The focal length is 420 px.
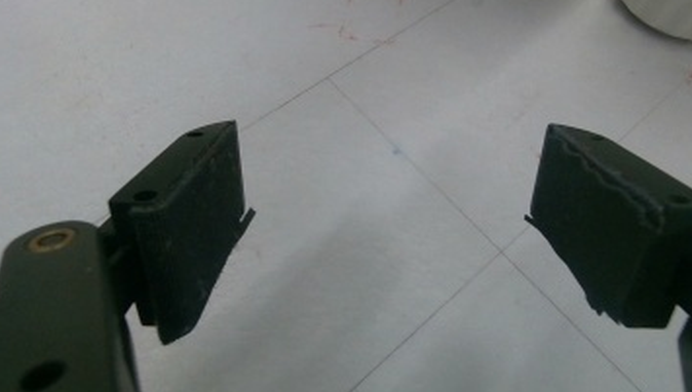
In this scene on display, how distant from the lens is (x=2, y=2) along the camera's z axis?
0.601 ft

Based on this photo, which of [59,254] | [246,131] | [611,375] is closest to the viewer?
[59,254]

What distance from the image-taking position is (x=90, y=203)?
0.470ft

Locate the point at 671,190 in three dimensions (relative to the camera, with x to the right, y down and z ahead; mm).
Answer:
(57, -1, 71)

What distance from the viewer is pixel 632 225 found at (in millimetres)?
72

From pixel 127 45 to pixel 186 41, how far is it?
0.023 meters

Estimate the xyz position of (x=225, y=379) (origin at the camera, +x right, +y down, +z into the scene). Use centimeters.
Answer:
(-3.4, 5.1, 12.0)

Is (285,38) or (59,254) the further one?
(285,38)

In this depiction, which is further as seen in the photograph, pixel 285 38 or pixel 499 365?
pixel 285 38

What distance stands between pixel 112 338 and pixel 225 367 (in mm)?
74

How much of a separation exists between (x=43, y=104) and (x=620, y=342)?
0.700ft

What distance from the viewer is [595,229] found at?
8.2 centimetres

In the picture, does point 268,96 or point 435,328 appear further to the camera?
point 268,96

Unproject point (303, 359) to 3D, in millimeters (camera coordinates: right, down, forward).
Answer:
(-12, 47, 122)

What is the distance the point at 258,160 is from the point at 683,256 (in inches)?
4.79

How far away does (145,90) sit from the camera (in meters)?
0.164

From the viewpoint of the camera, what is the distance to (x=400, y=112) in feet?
0.523

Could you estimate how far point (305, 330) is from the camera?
0.412 feet

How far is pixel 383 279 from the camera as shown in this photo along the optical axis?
0.132 meters

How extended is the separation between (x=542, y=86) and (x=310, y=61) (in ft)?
0.306

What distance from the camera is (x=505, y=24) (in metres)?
0.179

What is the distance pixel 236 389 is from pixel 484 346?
7.2 cm

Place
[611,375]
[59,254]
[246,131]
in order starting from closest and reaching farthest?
[59,254], [611,375], [246,131]
